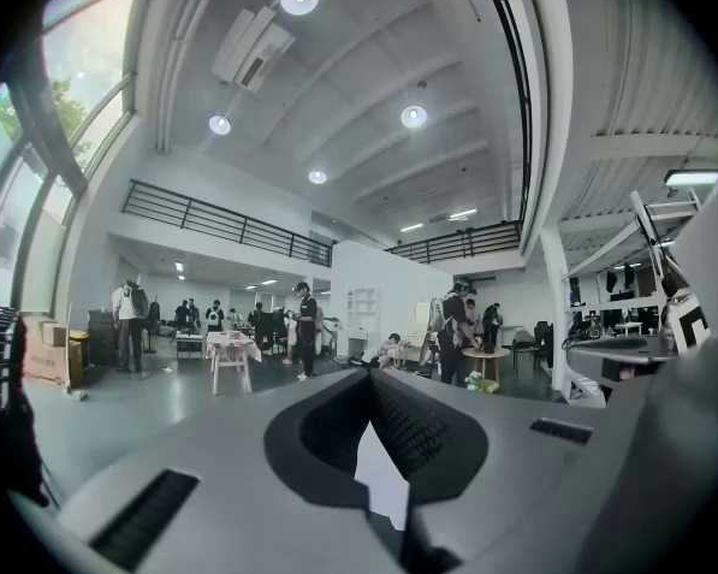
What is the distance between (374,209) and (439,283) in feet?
18.448

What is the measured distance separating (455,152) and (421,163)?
122.5 centimetres

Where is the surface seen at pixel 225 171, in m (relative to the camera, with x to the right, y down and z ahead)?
(-3.812, -3.201, 3.976)

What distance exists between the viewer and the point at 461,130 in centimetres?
392.3

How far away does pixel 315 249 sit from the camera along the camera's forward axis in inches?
254.64

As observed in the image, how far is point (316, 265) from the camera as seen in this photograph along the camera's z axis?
6.126 meters

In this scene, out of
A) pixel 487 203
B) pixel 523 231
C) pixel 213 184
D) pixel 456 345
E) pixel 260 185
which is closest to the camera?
pixel 456 345

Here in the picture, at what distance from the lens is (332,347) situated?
17.424 ft

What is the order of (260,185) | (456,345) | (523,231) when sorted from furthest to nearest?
(260,185)
(523,231)
(456,345)

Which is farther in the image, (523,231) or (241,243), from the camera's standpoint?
(241,243)

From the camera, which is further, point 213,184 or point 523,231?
point 213,184

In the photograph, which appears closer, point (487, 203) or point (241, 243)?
point (241, 243)

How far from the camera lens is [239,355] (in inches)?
100.08

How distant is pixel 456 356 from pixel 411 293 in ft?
8.533

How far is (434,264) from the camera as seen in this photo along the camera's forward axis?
5.954 meters

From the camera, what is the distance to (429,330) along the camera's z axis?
7.542ft

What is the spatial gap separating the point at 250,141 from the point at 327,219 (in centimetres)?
410.2

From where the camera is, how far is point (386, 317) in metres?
4.852

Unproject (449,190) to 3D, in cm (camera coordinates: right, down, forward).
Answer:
(377.4, -404.1, 659.7)

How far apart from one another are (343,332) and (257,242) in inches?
139.46

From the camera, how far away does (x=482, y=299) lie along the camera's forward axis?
18.203 feet

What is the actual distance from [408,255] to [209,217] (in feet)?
21.344

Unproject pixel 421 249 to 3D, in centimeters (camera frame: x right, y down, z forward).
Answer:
(232.3, -138.5, 648.0)
